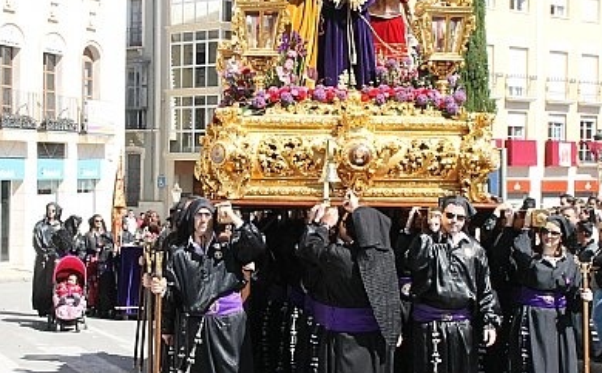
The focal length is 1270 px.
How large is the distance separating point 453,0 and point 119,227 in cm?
950

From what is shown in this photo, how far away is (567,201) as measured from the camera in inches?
704

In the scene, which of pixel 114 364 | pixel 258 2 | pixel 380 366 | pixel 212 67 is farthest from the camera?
pixel 212 67

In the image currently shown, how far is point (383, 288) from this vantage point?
29.6 feet

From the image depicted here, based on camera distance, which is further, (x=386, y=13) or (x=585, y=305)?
(x=386, y=13)

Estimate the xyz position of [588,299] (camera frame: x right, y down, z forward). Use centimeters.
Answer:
(221, 87, 975)

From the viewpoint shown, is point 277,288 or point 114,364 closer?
point 277,288

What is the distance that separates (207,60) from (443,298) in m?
37.4

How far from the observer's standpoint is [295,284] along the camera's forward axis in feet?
34.7

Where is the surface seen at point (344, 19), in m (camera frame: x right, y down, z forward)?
(0.39, -1.50, 11.32)

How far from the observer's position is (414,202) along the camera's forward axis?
33.3ft

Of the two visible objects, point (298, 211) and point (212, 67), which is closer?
point (298, 211)

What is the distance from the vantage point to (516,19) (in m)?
47.7

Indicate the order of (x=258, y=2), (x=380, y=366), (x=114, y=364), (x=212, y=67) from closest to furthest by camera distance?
(x=380, y=366), (x=258, y=2), (x=114, y=364), (x=212, y=67)

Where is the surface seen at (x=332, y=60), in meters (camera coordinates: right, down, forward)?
(0.28, -1.12, 11.28)

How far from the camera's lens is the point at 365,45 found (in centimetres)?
1131

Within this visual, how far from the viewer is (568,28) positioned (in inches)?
1949

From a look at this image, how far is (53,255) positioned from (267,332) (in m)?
7.82

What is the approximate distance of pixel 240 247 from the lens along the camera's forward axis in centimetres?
950

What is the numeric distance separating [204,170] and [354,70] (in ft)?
6.54

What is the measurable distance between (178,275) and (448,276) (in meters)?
2.04

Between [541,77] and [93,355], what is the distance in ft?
119

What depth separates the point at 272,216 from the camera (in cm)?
1214
